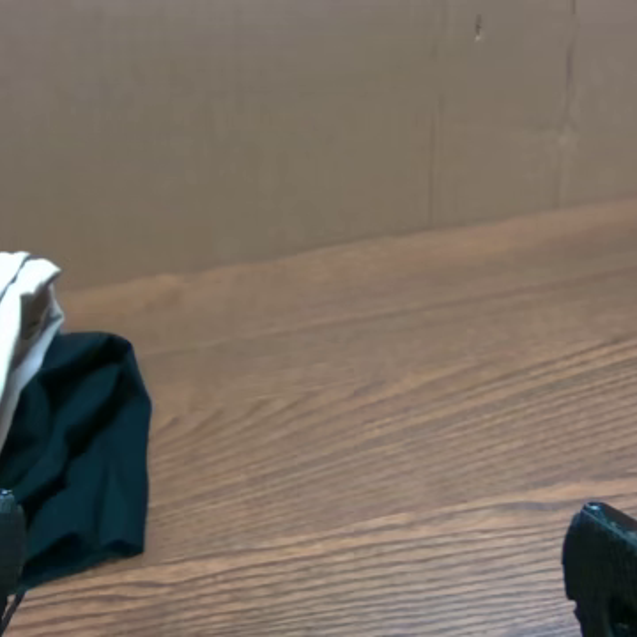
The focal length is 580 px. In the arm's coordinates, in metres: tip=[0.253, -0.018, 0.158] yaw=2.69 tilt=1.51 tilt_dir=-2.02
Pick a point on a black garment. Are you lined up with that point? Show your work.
Black garment: pixel (71, 468)
Spot straight below the gripper: below the picture
Error right in the picture ≈ -0.149 m
Error up in the picture ≈ 0.180 m
Picture right, in the arm's axes = (cos(yaw), sin(yaw)) = (cos(2.69), sin(2.69)) = (-0.900, 0.436)
Picture up, in the arm's axes = (-sin(yaw), cos(yaw)) = (-0.436, -0.900)
Move = error right × picture right + error up × picture up = -0.149 × (-0.900, 0.436) + 0.180 × (-0.436, -0.900) = (0.056, -0.227) m
Target = tip + move = (0.253, -0.018) + (0.056, -0.227) = (0.309, -0.245) m
Distance to move = √(0.056² + (-0.227)²) = 0.234 m
Lined up (within 0.02 m)? 0.234 ≥ 0.02, so no
